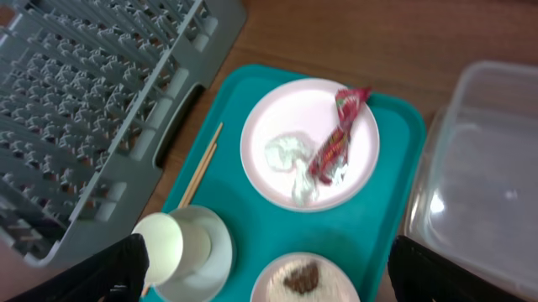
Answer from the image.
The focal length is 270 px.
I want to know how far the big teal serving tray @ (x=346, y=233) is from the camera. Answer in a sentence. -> It's about 33.8 cm away.
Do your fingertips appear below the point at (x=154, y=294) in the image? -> No.
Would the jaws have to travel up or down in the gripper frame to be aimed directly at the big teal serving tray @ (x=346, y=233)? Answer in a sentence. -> To aim directly at the big teal serving tray @ (x=346, y=233), the end effector must shift, in its own frame, down.
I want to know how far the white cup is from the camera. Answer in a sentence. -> It's about 29.8 cm away.
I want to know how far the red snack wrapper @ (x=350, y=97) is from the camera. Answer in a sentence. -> It's about 34.7 cm away.
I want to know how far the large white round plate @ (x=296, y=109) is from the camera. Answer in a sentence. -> It's about 39.3 cm away.
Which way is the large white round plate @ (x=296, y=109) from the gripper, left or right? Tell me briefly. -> Confirmed: right.
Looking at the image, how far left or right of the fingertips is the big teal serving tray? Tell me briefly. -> Around 9.8 cm to the right.
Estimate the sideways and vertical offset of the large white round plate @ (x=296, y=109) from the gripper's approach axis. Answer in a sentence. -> It's 4.0 cm to the right and 3.9 cm down.
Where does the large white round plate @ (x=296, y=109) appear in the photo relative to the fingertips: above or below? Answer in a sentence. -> In the photo, the large white round plate @ (x=296, y=109) is above the fingertips.
